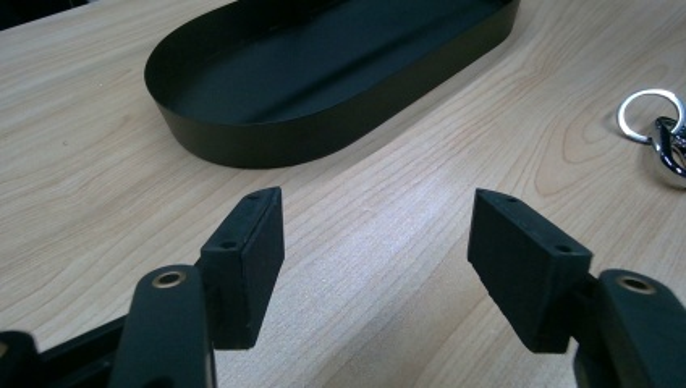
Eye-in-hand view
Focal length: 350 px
Operator: Which has more distance from the camera: point x=405, y=324 or point x=232, y=259?
Robot: That's point x=405, y=324.
Operator: Which has more distance from the camera: point x=109, y=341 or point x=393, y=110?
Robot: That's point x=393, y=110.
Operator: Which has more distance from the camera: point x=21, y=196 or point x=594, y=366?
Robot: That's point x=21, y=196.
Operator: Along the viewing direction, how far away is point x=599, y=23?
Robot: It's about 0.270 meters away.
Operator: Measure the straight-line distance from point x=109, y=341 to point x=21, y=196.
Robot: Somewhere around 0.188 meters.
Operator: How far is point x=599, y=23 from point x=232, y=259?
Robot: Around 0.333 meters.
